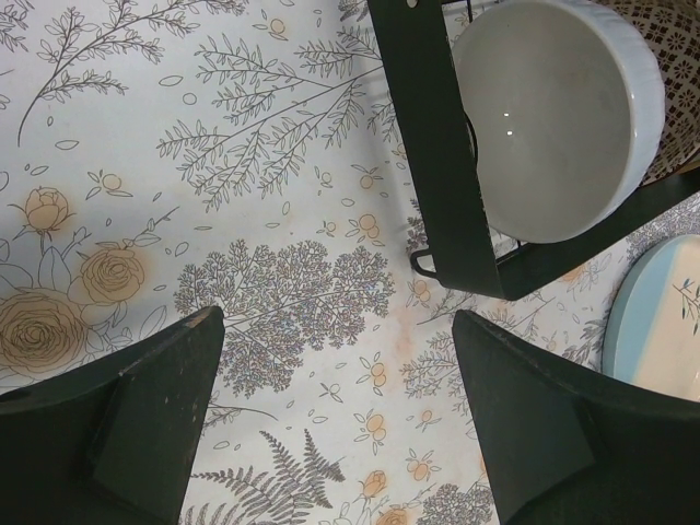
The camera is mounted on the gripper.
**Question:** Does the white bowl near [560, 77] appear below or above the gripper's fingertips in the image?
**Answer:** above

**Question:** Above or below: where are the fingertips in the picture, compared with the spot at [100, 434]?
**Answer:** above

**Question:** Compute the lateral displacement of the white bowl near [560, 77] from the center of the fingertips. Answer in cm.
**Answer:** 10.3 cm to the right

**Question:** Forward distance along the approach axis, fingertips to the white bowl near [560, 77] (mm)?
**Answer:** 114 mm

